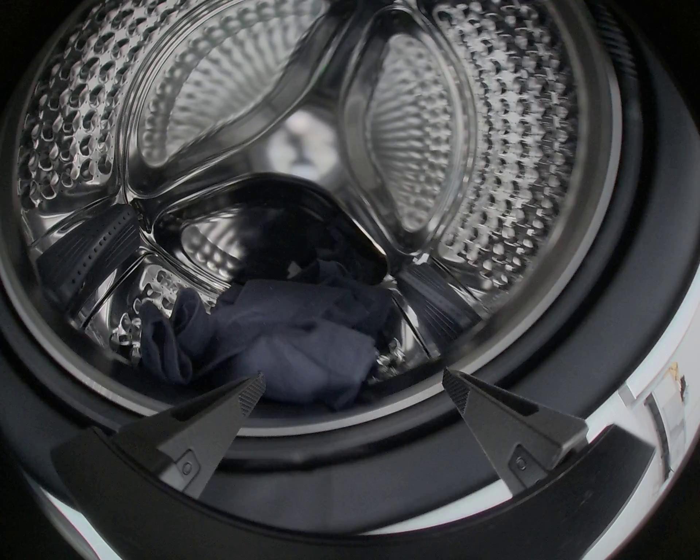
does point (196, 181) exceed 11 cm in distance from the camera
yes

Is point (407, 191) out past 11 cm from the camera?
yes

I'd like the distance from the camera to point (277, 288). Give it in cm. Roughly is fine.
about 19 cm

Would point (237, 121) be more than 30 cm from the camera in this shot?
no

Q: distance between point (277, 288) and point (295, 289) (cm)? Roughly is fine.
about 2 cm

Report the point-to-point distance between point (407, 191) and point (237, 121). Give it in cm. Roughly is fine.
about 24 cm

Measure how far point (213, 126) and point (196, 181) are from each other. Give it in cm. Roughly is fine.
about 7 cm

